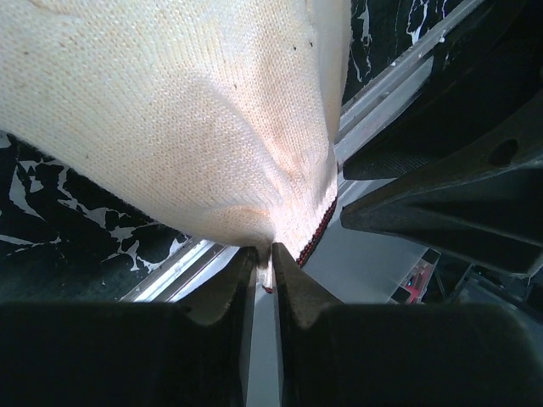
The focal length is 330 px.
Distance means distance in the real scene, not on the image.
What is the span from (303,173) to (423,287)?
27.48 inches

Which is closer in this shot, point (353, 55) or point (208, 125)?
point (208, 125)

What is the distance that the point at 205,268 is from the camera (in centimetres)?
17.9

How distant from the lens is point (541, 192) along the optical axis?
0.114m

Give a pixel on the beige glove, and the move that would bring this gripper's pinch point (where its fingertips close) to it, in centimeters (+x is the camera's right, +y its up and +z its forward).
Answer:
[170,110], offset (-2.7, 4.7, -5.1)

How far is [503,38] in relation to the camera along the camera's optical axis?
4.63 inches

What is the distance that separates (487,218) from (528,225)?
0.042 ft

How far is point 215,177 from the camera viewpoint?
0.115 metres

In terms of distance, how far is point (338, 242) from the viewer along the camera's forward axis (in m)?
0.294

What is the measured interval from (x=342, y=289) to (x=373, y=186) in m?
0.143

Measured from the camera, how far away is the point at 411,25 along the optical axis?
21.0 cm

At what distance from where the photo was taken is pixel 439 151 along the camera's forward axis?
0.498ft

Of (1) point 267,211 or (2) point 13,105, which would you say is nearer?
(2) point 13,105

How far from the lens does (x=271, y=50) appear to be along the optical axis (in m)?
0.113

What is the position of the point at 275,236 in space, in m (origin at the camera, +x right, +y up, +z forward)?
(0.005, -0.013, 0.147)

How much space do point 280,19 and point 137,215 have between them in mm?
88

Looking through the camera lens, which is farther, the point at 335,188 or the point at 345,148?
the point at 345,148

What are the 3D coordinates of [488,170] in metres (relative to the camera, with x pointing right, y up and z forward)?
(0.072, 0.012, 0.107)
